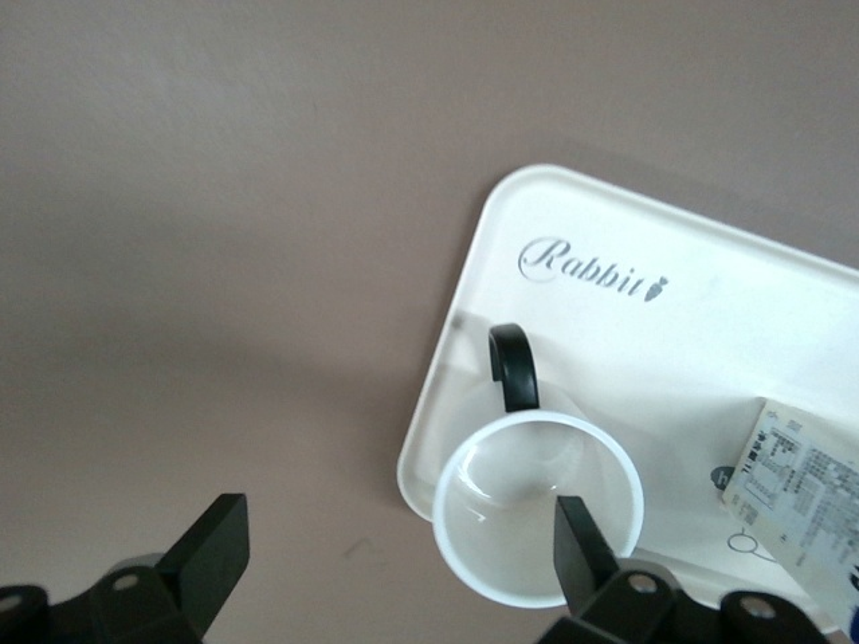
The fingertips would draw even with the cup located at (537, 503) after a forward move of 15.1 cm.
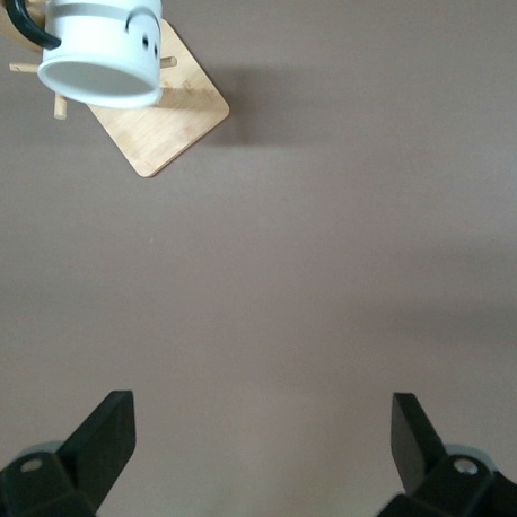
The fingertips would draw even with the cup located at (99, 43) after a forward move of 16.9 cm.
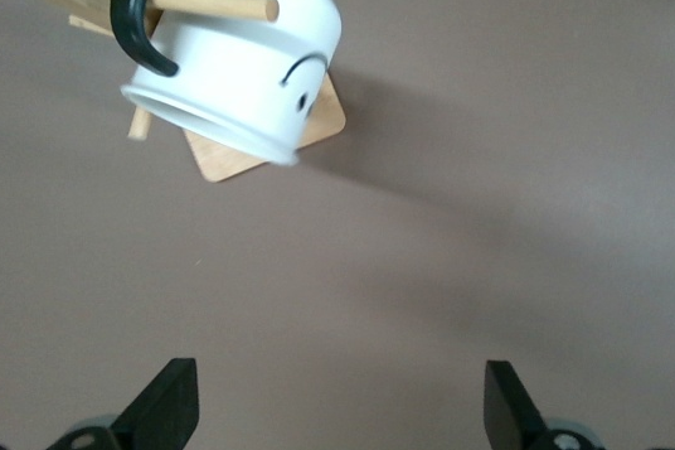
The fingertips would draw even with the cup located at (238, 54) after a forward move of 6.4 cm.
